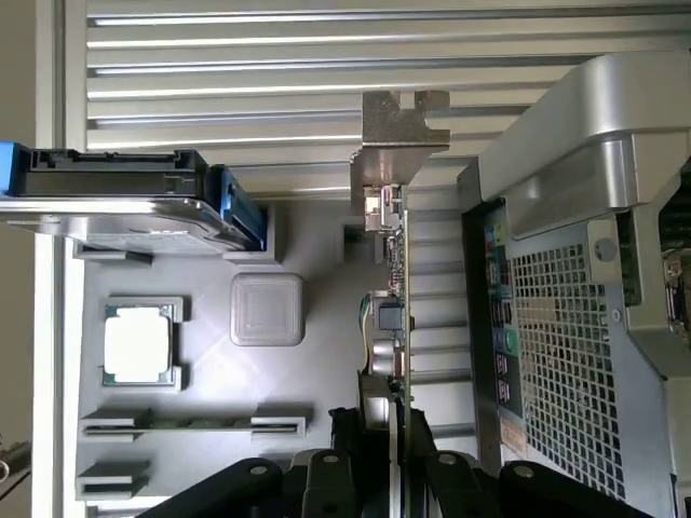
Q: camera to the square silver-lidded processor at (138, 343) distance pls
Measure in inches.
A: 11.3 inches
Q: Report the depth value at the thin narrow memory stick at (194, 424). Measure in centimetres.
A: 28.4 centimetres
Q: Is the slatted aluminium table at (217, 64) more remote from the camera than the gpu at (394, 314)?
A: Yes
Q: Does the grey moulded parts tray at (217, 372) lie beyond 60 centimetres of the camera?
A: No
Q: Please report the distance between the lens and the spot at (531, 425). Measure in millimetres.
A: 247 millimetres
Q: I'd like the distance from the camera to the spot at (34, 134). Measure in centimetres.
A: 33.7 centimetres
